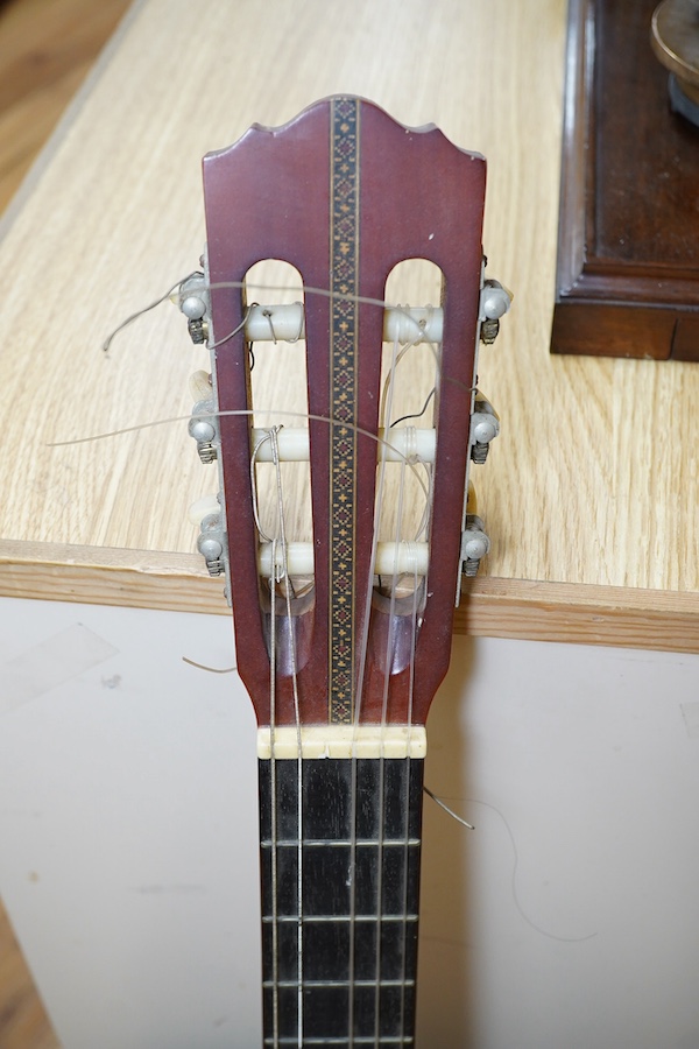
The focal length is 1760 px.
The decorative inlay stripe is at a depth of 0.483m.
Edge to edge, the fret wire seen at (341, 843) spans 0.002m.
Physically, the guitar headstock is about 0.182m in length.
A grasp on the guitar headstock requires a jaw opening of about 0.084m.
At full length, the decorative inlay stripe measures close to 0.170m.
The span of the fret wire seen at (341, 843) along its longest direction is 0.052m.
